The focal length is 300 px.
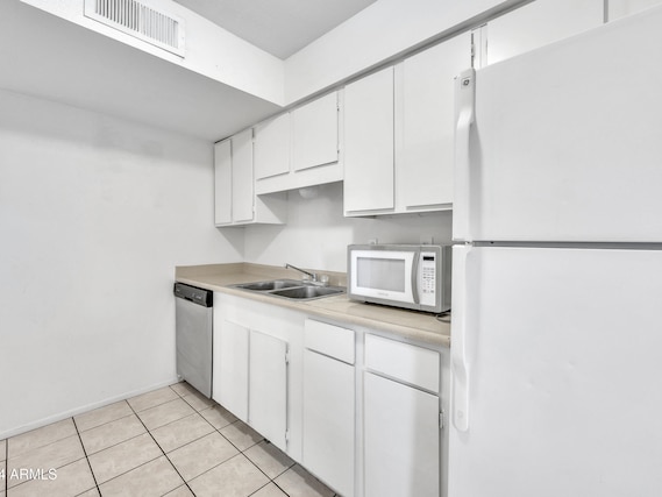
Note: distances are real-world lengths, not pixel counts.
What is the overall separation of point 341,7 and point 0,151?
2240 millimetres

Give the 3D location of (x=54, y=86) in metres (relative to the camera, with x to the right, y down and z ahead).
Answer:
(-1.69, -0.99, 1.92)

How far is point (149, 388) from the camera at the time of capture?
2.53 m

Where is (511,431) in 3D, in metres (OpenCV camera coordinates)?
(0.44, 0.44, 0.69)

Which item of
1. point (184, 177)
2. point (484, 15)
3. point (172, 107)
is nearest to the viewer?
point (484, 15)

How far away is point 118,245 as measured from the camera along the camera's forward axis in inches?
94.5

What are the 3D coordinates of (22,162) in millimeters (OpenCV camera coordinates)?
(-1979, -554, 2027)

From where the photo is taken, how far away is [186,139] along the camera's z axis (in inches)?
108

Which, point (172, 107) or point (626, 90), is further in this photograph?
point (172, 107)

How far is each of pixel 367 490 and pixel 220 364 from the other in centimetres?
130

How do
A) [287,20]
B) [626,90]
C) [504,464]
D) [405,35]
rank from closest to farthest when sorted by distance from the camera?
[626,90]
[504,464]
[405,35]
[287,20]

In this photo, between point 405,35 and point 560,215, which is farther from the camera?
point 405,35

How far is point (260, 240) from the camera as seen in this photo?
294 centimetres

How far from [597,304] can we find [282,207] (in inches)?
89.1

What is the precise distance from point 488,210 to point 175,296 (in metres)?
2.65

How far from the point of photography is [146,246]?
2527 millimetres

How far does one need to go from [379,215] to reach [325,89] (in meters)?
0.85

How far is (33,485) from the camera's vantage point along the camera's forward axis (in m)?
1.57

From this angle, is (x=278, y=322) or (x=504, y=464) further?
(x=278, y=322)

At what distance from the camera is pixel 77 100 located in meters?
2.11

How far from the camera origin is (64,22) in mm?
1355

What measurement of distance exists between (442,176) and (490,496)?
1.11m

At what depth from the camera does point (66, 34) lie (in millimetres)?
1427
